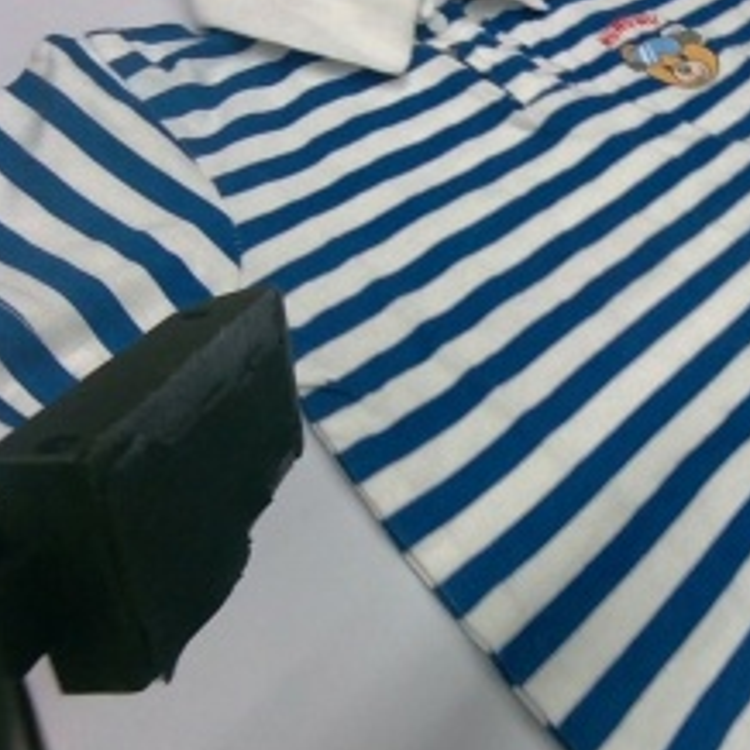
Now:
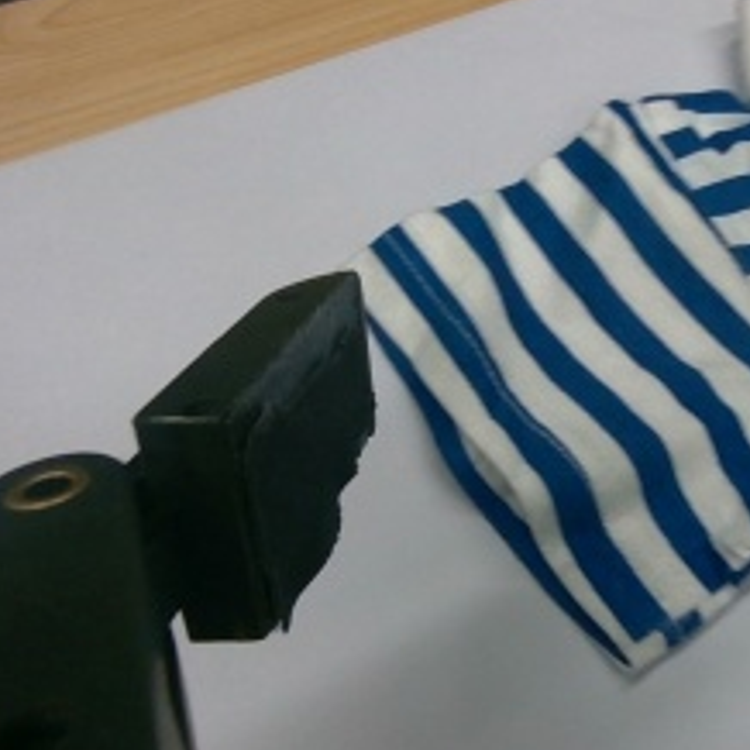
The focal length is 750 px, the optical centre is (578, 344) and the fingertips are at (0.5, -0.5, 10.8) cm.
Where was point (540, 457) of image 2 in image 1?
out of view
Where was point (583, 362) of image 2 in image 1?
[33, 242]
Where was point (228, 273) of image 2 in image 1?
out of view
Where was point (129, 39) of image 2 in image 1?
out of view
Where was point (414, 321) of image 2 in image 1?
out of view
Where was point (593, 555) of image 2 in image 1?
[43, 382]
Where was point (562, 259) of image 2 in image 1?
[14, 169]
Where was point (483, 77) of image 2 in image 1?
out of view
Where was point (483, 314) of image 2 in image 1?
out of view
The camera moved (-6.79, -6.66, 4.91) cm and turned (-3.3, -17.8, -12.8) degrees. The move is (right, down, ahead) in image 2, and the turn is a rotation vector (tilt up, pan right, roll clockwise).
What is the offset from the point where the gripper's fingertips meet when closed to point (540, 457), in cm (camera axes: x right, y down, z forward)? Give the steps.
Same point in image 1: out of view, so can't triangulate
Depth ≈ 16.2 cm
Right of the camera = (x - centre x) * depth / focal length = (540 - 578) * 16.2 / 750 = -0.8 cm
Down from the camera = (y - centre y) * depth / focal length = (457 - 344) * 16.2 / 750 = 2.4 cm
Offset = (right, down, depth) - fingertips = (-0.8, 2.4, 16.2) - (0.5, -0.5, 10.8) = (-1.3, 2.9, 5.4) cm
Between the fingers? no
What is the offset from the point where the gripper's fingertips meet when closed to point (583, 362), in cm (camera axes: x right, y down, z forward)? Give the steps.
Same point in image 1: (33, 242)
Lens distortion: small
With the camera's turn undone = (33, 242) rotated by (3.3, 17.8, 12.8) degrees = (359, 137)
Parallax in y = 137 - 362 = -225 px
Pixels from centre = 137 - 344 = -207 px
Depth = (focal length * move down - pixels from centre * move ahead) / parallax = (750 * (-6.66) - (-207) * 4.91) / (-225) = (-4995 - (-1016.37)) / (-225) = -3978.63 / (-225) = 17.7 cm
Right of the camera = (x - centre x) * depth / focal length = (583 - 578) * 17.7 / 750 = 0.1 cm
Down from the camera = (y - centre y) * depth / focal length = (362 - 344) * 17.7 / 750 = 0.4 cm
Offset = (right, down, depth) - fingertips = (0.1, 0.4, 17.7) - (0.5, -0.5, 10.8) = (-0.4, 0.9, 6.9) cm
Between the fingers? no
